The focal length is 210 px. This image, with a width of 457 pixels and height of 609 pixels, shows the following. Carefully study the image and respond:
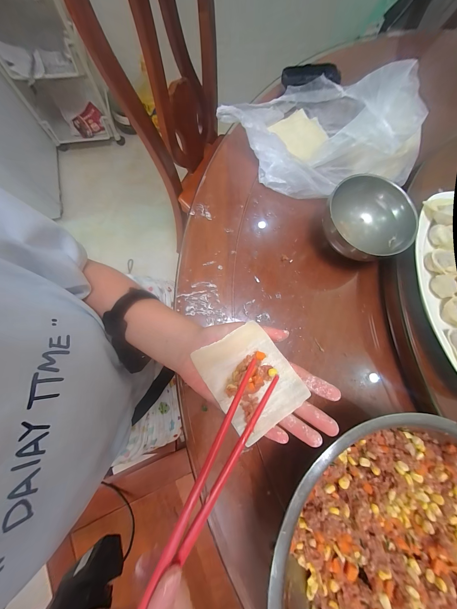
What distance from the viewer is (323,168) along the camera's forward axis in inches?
12.63

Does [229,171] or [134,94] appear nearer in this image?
[229,171]

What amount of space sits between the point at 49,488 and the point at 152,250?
996 millimetres

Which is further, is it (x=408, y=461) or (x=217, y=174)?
(x=217, y=174)

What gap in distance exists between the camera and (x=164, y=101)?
0.493m

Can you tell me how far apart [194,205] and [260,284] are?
162 mm

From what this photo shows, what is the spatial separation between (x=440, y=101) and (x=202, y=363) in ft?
2.858

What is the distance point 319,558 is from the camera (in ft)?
0.724

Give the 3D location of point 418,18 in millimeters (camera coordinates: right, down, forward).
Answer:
(414, -624, 444)

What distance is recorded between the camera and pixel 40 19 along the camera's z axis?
55.0cm

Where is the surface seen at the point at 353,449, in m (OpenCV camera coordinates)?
(0.152, 0.174, 0.253)

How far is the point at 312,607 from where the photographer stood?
8.73 inches

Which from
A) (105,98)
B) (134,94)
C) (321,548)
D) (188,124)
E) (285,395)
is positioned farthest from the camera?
(105,98)

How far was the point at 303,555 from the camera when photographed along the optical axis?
23.1 cm

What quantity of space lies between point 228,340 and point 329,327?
182mm

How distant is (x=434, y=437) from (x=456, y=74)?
0.804 metres

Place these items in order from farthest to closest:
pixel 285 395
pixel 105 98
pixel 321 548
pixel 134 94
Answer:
1. pixel 105 98
2. pixel 134 94
3. pixel 321 548
4. pixel 285 395

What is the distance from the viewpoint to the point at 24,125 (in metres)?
0.731

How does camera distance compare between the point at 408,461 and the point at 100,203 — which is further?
the point at 100,203

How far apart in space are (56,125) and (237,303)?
1105 mm

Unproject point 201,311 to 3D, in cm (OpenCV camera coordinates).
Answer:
(-3.8, 0.9, 29.6)

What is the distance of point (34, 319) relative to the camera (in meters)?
0.161

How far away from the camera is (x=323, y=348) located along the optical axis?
298 millimetres
